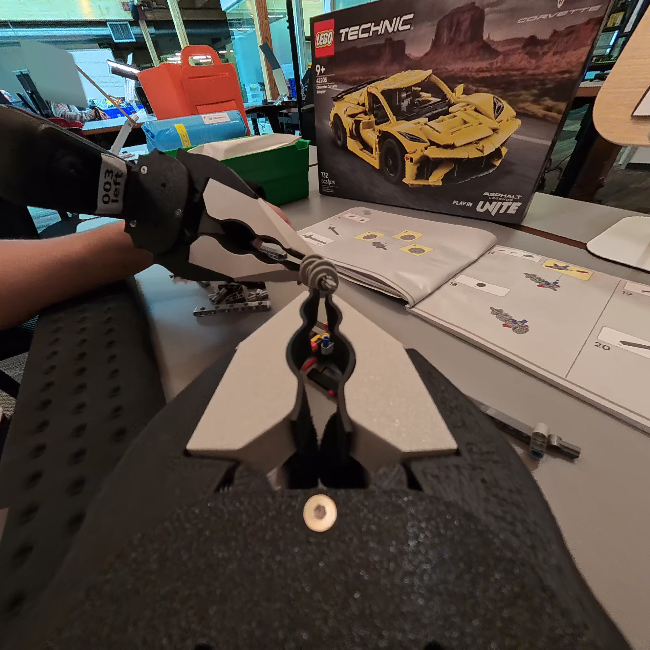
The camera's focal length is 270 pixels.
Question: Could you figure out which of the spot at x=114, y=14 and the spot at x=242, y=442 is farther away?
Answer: The spot at x=114, y=14

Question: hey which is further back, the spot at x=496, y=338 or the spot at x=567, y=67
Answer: The spot at x=567, y=67

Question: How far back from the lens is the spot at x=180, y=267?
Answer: 21.4 centimetres

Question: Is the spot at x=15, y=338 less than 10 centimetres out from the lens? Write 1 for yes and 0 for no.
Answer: 0

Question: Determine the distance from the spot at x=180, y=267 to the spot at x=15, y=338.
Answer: 30.0 centimetres

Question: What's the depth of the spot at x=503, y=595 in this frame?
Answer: 4.0 centimetres

